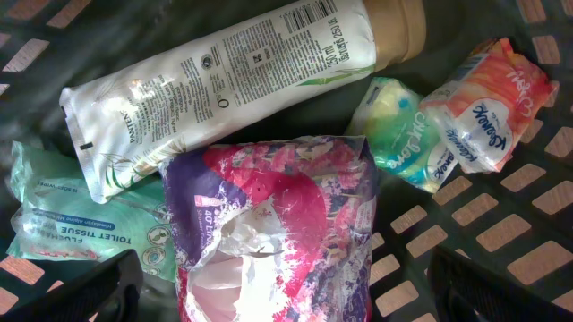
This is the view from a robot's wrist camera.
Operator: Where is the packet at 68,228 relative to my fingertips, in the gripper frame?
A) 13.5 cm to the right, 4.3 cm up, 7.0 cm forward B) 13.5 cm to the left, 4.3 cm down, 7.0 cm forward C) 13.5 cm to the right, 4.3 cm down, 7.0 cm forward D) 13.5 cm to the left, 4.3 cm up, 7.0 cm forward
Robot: B
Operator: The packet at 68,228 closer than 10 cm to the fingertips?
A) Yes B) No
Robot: B
